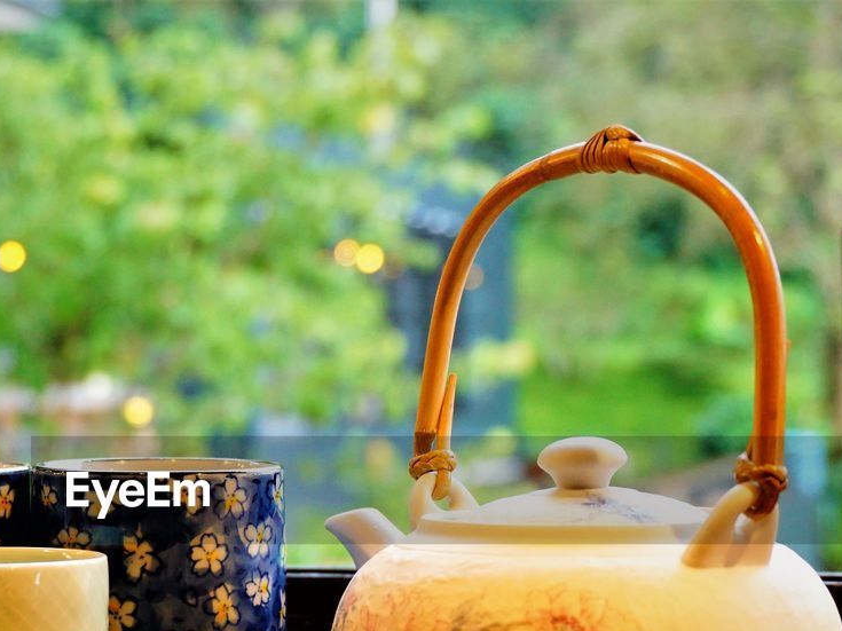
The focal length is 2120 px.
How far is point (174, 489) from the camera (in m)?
0.654
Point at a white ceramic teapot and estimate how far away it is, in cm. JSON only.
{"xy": [591, 613], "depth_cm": 56.0}
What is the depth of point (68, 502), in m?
0.664
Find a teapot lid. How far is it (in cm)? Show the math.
Pixel: (579, 502)
Edge pixels: (419, 522), (705, 511)
Apparent size = √((705 − 419)² + (522 − 511)²) = 286 px
Real size ≈ 8.0 cm
Depth = focal length × real size ÷ apparent size = 2120 × 8.0 ÷ 286 = 59.3 cm
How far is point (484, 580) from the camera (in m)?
0.573
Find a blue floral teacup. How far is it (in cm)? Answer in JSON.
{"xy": [179, 608], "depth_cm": 65.4}
